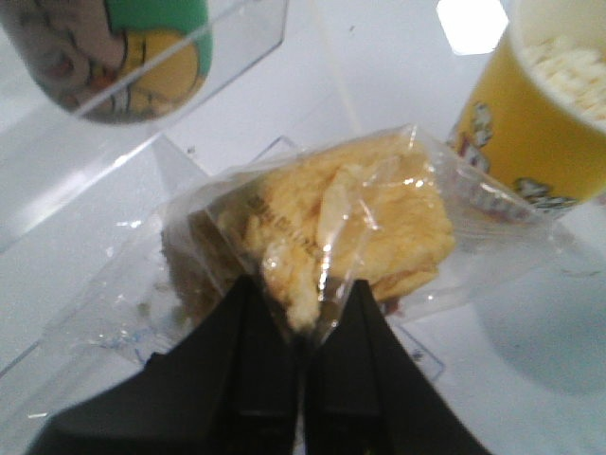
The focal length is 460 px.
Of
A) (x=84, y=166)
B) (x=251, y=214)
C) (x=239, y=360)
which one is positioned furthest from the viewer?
(x=84, y=166)

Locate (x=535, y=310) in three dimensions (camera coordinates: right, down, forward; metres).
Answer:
(0.176, 0.079, 0.356)

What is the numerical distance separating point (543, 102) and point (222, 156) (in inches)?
9.95

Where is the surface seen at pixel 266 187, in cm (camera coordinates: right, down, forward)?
(-0.9, -0.5, 11.6)

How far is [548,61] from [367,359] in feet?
0.677

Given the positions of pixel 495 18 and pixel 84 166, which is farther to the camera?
pixel 495 18

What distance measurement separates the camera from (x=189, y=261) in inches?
5.78

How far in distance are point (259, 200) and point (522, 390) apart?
11.83 inches

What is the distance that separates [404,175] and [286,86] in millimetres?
326

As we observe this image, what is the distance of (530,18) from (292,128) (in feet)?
0.728

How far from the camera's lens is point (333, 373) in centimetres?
7.8

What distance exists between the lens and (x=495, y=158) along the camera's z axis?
271mm

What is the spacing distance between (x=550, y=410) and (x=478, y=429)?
5.5 cm

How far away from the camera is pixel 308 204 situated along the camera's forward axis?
0.113 m

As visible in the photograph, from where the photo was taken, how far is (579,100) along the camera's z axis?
22.3 cm

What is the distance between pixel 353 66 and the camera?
45.4 centimetres

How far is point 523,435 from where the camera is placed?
315 millimetres

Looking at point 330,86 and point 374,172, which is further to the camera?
point 330,86

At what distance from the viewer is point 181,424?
2.38 inches

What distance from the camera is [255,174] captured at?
4.92 inches

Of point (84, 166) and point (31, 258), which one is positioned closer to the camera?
point (31, 258)

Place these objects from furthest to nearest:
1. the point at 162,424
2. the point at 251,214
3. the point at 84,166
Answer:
the point at 84,166 → the point at 251,214 → the point at 162,424

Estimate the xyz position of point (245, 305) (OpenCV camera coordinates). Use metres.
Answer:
(-0.012, 0.021, 0.099)
